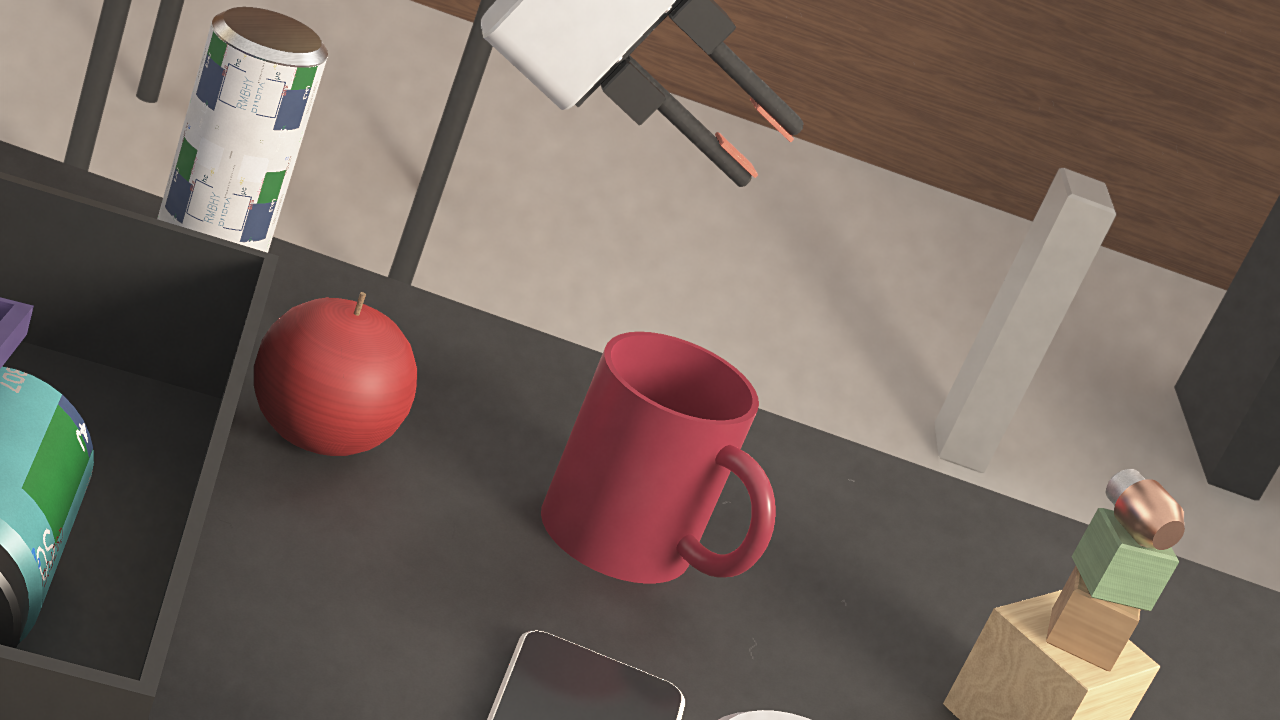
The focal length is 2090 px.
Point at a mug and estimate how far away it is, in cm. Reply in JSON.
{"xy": [657, 463], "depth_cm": 87.5}
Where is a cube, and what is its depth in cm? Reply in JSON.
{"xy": [1121, 564], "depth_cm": 84.9}
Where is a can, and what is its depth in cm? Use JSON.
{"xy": [244, 126], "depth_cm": 92.9}
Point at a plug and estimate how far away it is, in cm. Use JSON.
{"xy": [1145, 510], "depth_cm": 83.8}
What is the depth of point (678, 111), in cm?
104.4
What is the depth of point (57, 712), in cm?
62.2
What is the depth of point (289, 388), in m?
0.87
